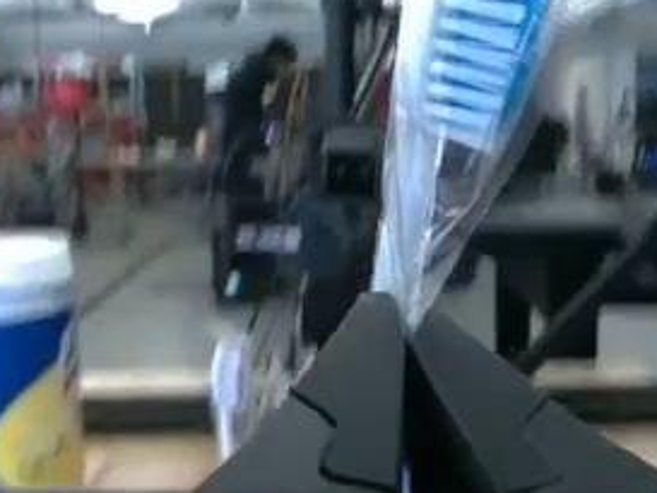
Looking through the camera, pixel (179, 443) is about 60.6cm away.
The range from the camera to pixel (559, 431) is 6.9cm.
Pixel (460, 460) sits 7.4cm from the camera.
